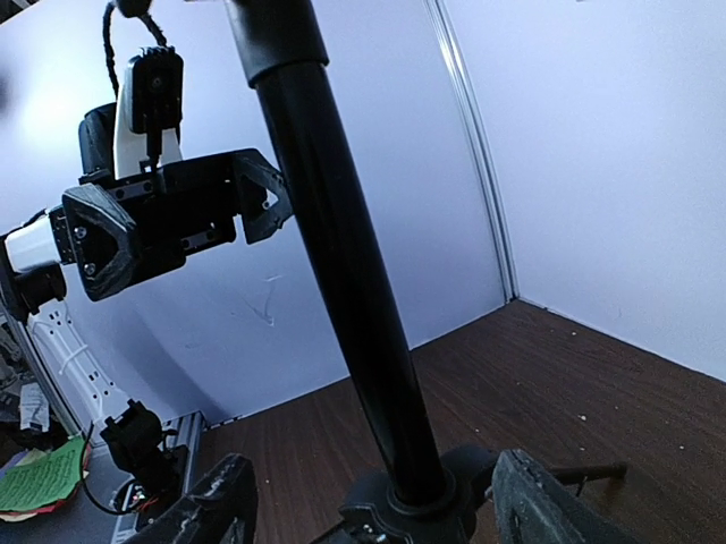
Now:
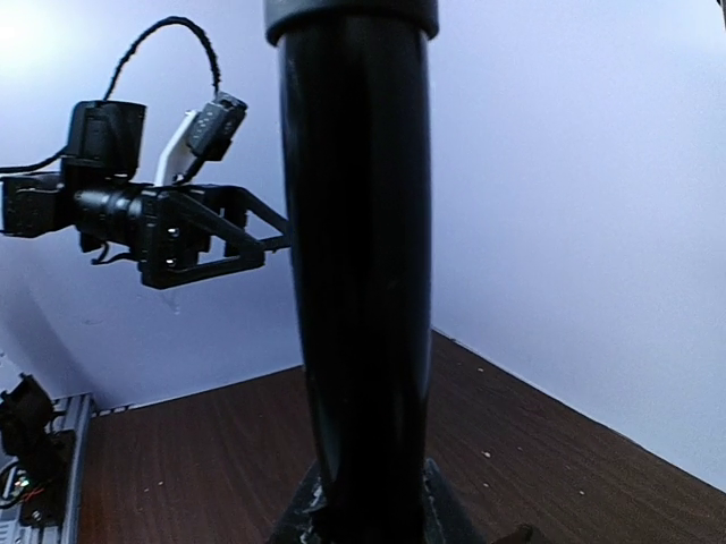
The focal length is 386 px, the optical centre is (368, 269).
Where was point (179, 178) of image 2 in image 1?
moved
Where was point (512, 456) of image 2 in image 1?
[608, 416]
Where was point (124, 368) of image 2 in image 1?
[229, 383]
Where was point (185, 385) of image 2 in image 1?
[289, 391]
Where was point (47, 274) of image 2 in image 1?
[144, 308]
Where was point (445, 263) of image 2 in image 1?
[524, 233]
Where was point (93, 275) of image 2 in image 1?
[191, 301]
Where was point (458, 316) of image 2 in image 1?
[546, 284]
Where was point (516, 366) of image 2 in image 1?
[609, 325]
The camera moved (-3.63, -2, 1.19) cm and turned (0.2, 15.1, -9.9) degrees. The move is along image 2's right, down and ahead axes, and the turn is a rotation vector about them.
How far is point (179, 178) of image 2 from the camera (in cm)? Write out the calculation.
Same point in image 1: it moved, so can't triangulate
Depth ≈ 27.6 cm
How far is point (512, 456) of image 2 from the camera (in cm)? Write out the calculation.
Same point in image 1: (608, 416)
Lens distortion: too large to triangulate
Depth ≈ 44.2 cm
